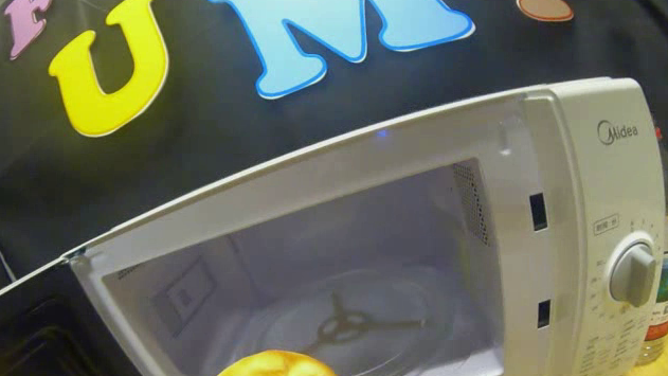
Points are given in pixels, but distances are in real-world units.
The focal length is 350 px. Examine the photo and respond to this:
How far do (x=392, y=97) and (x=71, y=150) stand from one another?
610 mm

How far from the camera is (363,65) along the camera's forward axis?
0.481 metres

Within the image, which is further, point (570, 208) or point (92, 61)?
point (92, 61)

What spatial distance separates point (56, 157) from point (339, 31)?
2.015ft

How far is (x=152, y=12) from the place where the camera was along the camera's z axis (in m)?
0.511

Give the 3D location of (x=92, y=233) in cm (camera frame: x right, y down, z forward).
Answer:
(-48.6, 8.3, 57.8)

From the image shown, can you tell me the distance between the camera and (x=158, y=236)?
166mm

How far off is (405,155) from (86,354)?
0.246 meters

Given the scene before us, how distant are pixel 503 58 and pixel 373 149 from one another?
0.437 metres

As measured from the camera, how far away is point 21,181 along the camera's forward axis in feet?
1.873

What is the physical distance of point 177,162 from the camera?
547mm

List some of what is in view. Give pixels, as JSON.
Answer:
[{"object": "clear bottle", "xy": [666, 280]}, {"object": "open microwave", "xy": [351, 256]}, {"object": "white microwave", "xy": [595, 215]}]

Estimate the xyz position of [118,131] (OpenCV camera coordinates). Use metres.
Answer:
(-0.385, -0.141, 0.548)

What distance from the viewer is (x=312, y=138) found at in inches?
20.27

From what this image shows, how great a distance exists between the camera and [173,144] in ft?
1.781

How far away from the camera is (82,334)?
0.167 metres

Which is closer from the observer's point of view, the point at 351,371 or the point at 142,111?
the point at 351,371

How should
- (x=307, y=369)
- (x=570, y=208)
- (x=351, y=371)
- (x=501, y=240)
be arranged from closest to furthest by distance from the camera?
1. (x=307, y=369)
2. (x=570, y=208)
3. (x=501, y=240)
4. (x=351, y=371)
